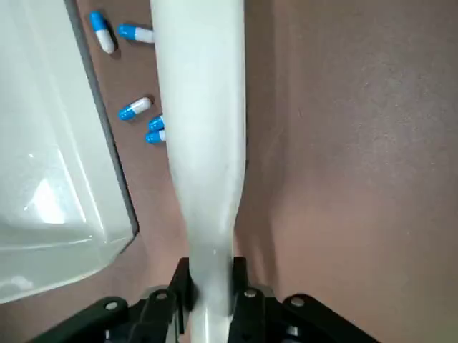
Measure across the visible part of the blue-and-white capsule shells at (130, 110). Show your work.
Real size ≈ 2.1 cm
Endpoints: (119, 116), (150, 101)
Apparent size = sqrt((150 - 119)^2 + (116 - 101)^2) = 34 px
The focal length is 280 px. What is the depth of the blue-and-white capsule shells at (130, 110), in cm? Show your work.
Distance = focal length * real size / apparent size = 280 * 2.1 / 34 = 17.3 cm
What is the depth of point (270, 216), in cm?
20.0
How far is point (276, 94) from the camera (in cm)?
17.6
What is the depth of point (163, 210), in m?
0.190
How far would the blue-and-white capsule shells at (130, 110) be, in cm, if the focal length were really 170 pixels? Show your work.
Distance = focal length * real size / apparent size = 170 * 2.1 / 34 = 10.5 cm
